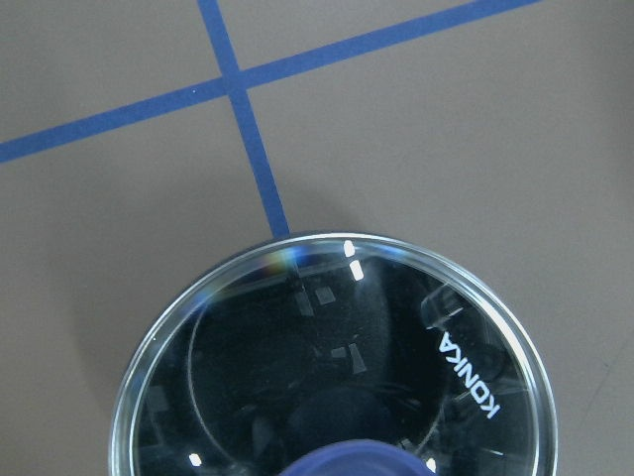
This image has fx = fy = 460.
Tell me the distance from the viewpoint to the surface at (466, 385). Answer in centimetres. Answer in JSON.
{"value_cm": 23}
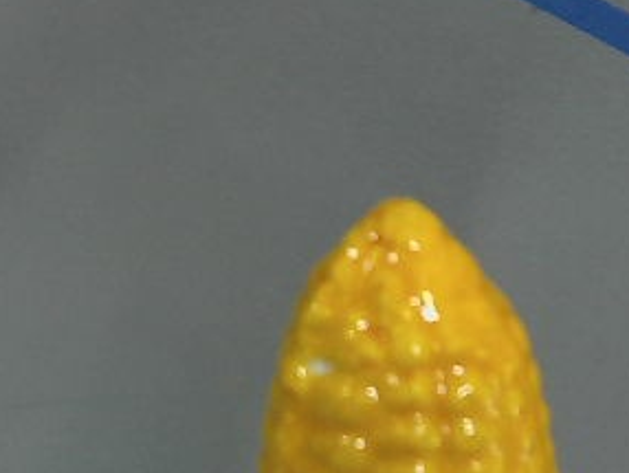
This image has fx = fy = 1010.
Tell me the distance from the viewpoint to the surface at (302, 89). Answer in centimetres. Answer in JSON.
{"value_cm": 29}
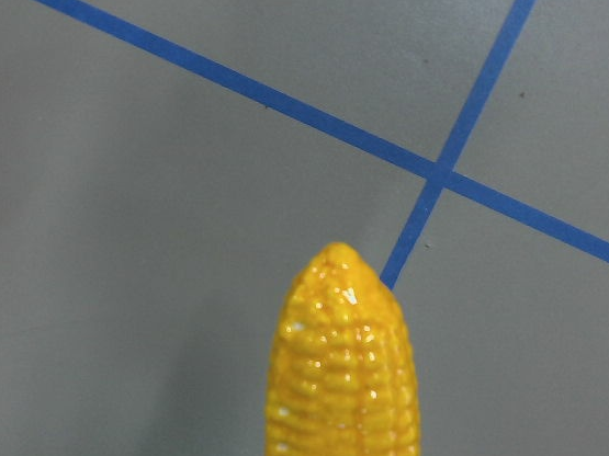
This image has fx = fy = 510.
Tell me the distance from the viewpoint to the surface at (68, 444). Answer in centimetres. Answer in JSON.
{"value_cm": 31}
